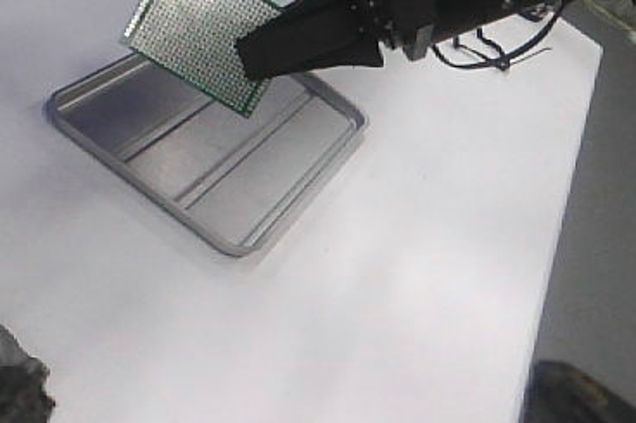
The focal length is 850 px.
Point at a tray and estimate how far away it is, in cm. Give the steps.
Position in the image: (232, 175)
Opposite edges: (126, 57), (308, 194)
Apparent size = √((308 - 126)² + (194 - 57)²) = 228 px
Real size ≈ 14.7 cm
Distance from the camera = focal length × real size / apparent size = 850 × 14.7 / 228 = 54.8 cm
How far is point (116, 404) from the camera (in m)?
0.368
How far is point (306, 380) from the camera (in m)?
0.435
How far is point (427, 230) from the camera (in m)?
0.600
